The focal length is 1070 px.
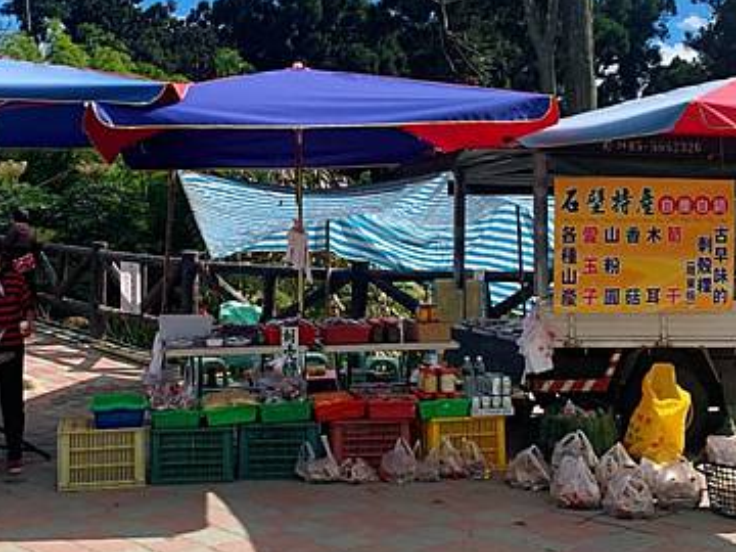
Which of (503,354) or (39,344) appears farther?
(39,344)

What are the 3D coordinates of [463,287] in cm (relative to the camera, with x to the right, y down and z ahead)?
(72, 8, 835)

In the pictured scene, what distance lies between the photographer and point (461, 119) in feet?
19.5

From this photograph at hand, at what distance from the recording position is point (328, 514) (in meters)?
5.59

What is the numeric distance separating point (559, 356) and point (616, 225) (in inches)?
34.7

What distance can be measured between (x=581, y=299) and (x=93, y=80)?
124 inches

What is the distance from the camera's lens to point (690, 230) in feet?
22.2

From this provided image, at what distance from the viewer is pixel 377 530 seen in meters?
5.35

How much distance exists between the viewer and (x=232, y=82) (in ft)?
21.2

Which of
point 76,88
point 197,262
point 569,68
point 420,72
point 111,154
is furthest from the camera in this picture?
point 420,72

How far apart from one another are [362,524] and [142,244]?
1033 centimetres

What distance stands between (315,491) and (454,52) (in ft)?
72.2

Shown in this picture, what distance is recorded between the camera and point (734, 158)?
280 inches

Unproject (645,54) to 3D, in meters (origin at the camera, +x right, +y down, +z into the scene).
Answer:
(8.12, -6.54, 32.07)

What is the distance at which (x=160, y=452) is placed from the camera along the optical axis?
19.9ft

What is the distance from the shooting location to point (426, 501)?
588 centimetres

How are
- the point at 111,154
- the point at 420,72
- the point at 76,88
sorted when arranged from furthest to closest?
1. the point at 420,72
2. the point at 111,154
3. the point at 76,88

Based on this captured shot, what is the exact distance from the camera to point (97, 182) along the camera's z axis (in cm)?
1493

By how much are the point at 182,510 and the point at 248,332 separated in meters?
1.33

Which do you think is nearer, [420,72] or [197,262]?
[197,262]

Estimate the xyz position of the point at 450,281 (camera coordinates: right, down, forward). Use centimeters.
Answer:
(64, 4, 852)

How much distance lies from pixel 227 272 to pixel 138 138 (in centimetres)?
378

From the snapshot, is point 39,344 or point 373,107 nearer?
point 373,107
